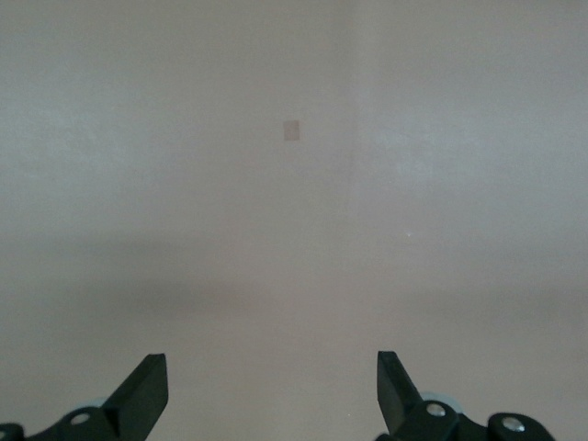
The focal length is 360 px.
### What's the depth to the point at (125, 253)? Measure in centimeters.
Close to 54.9 centimetres.

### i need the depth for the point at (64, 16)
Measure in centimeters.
It's about 50.4 centimetres away.

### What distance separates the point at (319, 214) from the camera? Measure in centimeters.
Roughly 55.5 centimetres.

